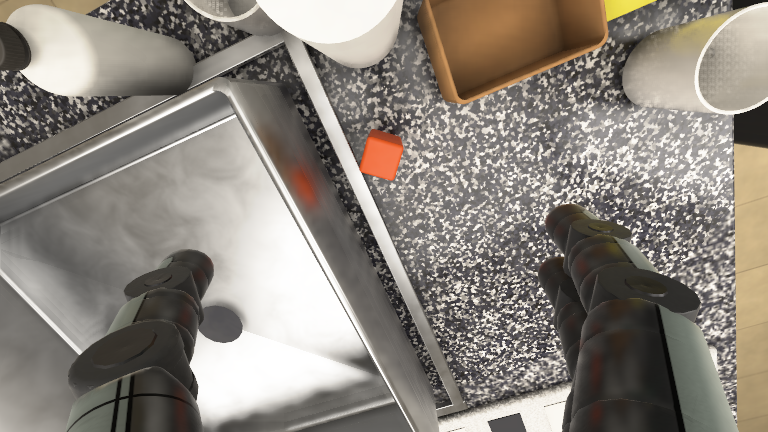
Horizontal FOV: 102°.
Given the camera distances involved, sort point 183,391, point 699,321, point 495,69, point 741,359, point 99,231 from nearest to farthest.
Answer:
point 183,391 → point 495,69 → point 99,231 → point 699,321 → point 741,359

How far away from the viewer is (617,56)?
1.132 feet

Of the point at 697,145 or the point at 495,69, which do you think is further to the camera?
the point at 697,145

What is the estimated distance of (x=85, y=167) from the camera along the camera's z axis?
295 millimetres

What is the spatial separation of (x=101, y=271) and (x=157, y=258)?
0.09m

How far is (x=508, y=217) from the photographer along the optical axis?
41.6cm

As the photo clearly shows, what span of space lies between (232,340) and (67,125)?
349 millimetres

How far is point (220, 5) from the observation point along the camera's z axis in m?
0.31

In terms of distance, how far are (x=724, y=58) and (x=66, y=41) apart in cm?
56.8

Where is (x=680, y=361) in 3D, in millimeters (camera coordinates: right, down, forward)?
(46, 23, 49)

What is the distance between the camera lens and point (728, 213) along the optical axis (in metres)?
0.41

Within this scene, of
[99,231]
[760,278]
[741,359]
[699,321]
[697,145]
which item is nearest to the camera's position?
[697,145]

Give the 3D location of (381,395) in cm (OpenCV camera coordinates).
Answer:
(-0.4, 29.9, 52.3)

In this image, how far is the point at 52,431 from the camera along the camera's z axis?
0.43m

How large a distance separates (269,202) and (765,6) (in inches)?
19.46

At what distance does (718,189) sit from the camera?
39.9cm

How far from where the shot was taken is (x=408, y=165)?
0.39m

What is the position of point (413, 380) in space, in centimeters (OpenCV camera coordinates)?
(4.0, 22.0, 42.1)

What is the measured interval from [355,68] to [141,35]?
0.20 m

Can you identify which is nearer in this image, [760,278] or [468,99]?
[468,99]

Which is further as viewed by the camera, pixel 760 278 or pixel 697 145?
pixel 760 278

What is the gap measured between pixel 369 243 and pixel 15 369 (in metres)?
0.51

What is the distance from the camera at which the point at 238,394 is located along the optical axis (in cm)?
52.6
